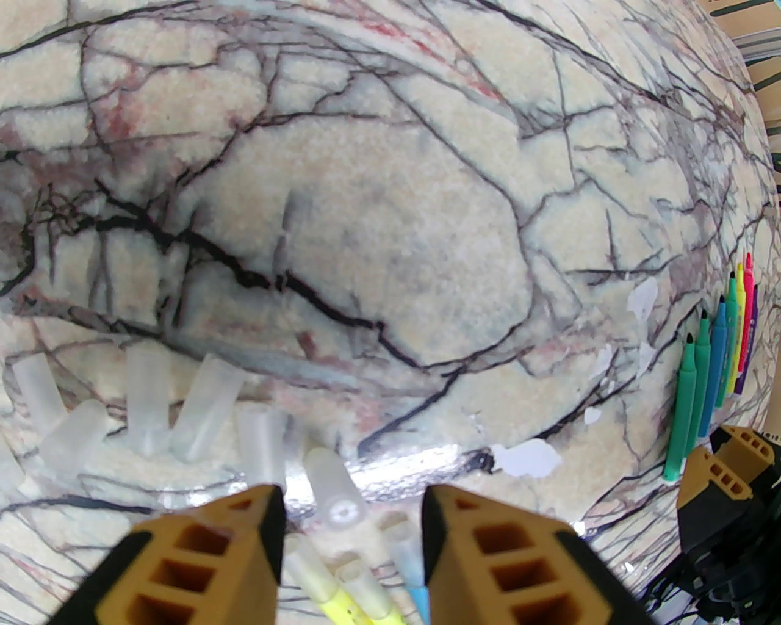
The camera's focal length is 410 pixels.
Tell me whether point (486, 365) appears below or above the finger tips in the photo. In the photo, point (486, 365) is above the finger tips.
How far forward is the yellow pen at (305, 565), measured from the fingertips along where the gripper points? Something like 0.016 m.
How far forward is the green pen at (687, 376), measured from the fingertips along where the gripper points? Something like 0.084 m.
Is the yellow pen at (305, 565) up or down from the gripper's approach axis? Shift down.
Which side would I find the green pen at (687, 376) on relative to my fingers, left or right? I'm going with right.
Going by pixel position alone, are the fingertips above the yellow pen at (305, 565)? Yes.
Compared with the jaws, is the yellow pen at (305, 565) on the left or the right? Left, judging by the image.
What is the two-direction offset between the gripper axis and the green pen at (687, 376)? It's 0.239 m right and 0.056 m down.
